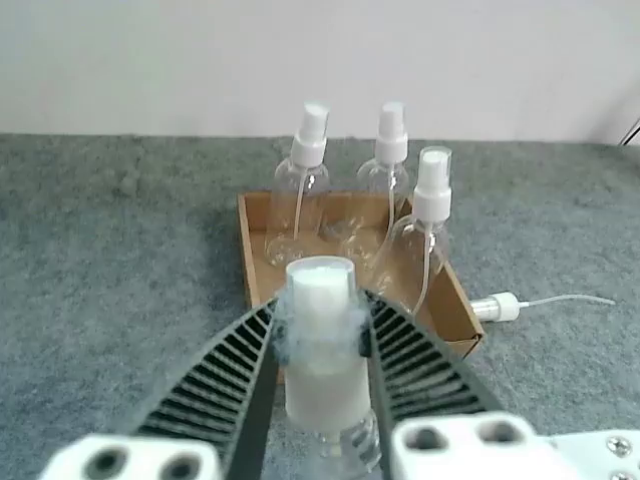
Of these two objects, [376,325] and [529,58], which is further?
[529,58]

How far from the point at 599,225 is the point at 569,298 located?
145 mm

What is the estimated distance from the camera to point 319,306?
0.385 feet

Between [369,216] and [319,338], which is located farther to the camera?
[369,216]

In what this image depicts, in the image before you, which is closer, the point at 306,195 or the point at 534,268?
the point at 306,195

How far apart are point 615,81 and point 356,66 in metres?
0.379

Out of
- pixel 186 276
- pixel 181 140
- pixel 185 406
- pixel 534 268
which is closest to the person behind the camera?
pixel 185 406

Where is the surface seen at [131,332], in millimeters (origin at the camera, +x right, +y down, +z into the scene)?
(-154, 75, 371)

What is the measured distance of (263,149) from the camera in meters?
0.570

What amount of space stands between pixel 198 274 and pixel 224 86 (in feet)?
0.826

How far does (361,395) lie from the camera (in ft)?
0.413

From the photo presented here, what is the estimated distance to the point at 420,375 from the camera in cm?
9.7

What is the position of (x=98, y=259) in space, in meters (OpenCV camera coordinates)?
(-0.202, 0.017, 0.414)

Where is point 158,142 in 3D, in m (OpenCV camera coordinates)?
(-0.194, -0.117, 0.546)

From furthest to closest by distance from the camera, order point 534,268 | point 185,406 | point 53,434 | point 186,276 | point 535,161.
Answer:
1. point 535,161
2. point 534,268
3. point 186,276
4. point 53,434
5. point 185,406

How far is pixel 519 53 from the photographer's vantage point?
58.0 centimetres

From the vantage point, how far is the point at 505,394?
0.377 m

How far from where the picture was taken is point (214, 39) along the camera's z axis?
0.504m

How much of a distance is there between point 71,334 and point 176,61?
1.053 feet

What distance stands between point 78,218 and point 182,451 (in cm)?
42.9

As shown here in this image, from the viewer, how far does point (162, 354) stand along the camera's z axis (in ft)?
1.183

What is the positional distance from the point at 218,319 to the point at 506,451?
1.112ft

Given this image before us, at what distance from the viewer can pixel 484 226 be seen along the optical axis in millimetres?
525
